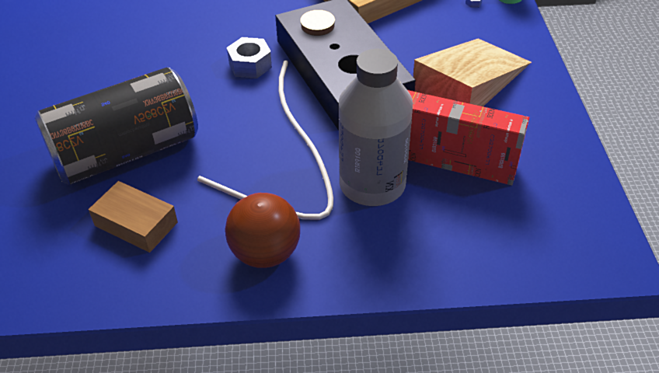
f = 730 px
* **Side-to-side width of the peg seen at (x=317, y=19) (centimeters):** 3.3
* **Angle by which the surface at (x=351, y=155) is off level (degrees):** 90
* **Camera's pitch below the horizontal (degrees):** 46
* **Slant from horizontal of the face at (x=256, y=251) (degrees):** 74
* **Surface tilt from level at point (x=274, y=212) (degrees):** 25
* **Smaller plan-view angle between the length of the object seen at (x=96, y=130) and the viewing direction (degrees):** 61
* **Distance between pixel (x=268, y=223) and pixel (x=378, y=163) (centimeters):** 10.3
